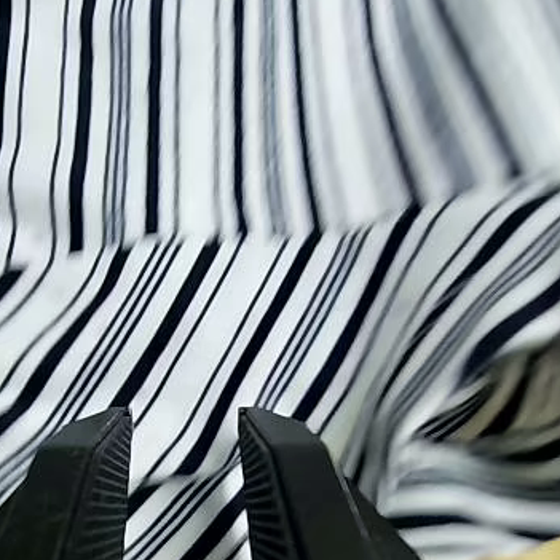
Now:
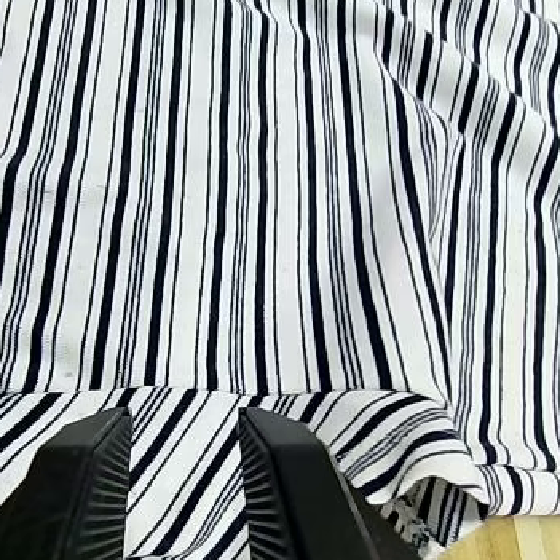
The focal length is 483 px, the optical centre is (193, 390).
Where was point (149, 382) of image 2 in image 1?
[151, 230]
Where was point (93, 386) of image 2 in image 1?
[73, 248]
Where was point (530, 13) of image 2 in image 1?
out of view
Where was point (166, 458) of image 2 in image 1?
[185, 342]
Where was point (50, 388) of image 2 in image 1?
[12, 259]
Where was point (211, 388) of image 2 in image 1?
[243, 233]
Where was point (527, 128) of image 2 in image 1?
out of view
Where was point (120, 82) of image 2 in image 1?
out of view
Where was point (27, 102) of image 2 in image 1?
out of view
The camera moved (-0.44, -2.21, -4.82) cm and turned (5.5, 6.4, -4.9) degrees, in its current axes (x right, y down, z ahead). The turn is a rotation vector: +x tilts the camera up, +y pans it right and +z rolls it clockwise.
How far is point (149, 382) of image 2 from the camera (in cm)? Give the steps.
Same point in image 1: (151, 230)
Lens distortion: small
Corrected for the turn = (151, 230) rotated by (-5.5, -6.4, 4.9) degrees = (110, 273)
Parallax in y = 273 - 382 = -109 px
Pixels from centre = 273 - 390 = -117 px
Depth = (focal length * move down - pixels from centre * move ahead) / parallax = (483 * (-2.21) - (-117) * (-4.82)) / (-109) = (-1067.43 - 563.94) / (-109) = -1631.37 / (-109) = 15.0 cm
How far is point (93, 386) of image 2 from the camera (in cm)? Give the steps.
Same point in image 1: (73, 248)
Lens distortion: small
Corrected for the turn = (73, 248) rotated by (-5.5, -6.4, 4.9) degrees = (29, 281)
Parallax in y = 281 - 386 = -105 px
Pixels from centre = 281 - 390 = -109 px
Depth = (focal length * move down - pixels from centre * move ahead) / parallax = (483 * (-2.21) - (-109) * (-4.82)) / (-105) = (-1067.43 - 525.38) / (-105) = -1592.81 / (-105) = 15.2 cm
